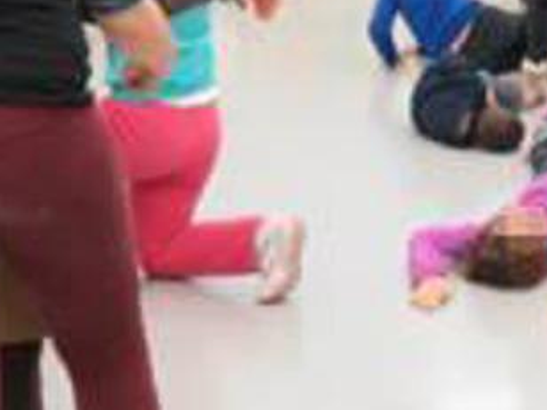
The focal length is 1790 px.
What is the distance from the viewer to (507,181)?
5147 millimetres

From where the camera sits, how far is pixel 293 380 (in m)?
3.60

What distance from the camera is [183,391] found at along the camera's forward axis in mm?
3568

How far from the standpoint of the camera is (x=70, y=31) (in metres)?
2.03

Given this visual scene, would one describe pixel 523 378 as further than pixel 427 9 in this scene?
No

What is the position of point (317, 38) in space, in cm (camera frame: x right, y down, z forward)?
(19, -72, 771)

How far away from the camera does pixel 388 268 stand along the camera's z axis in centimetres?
434

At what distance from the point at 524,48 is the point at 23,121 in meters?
4.40

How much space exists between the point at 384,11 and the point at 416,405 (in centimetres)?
347

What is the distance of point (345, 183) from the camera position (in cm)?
517

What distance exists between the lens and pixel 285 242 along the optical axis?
4.08 m

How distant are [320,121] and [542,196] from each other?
1.66 metres

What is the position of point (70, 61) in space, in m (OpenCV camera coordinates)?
(-0.22, -0.16, 2.02)

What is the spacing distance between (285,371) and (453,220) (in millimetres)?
1222

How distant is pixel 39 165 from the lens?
2.00 m

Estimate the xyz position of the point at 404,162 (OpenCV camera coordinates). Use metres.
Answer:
(0.40, -0.13, 5.41)

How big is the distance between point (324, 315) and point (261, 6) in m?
0.84

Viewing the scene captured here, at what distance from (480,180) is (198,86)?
1436 mm

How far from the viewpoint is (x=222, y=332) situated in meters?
3.90
